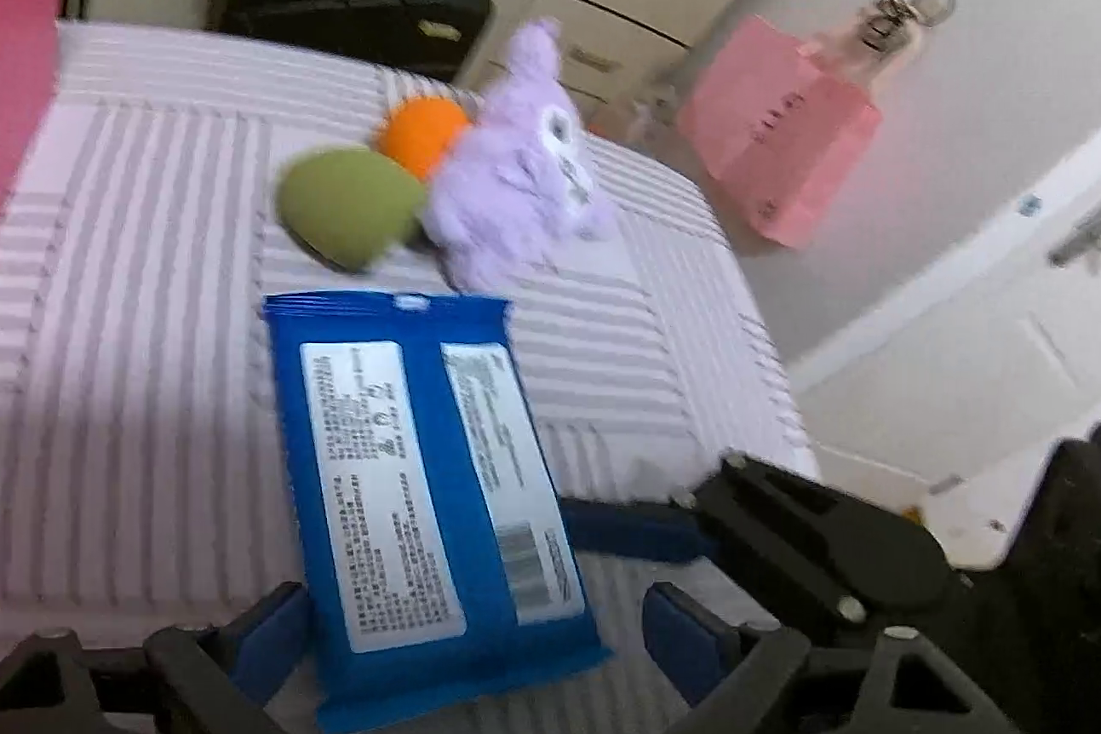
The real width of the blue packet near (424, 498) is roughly 0.072 m.
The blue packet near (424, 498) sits 0.166 m from the camera.
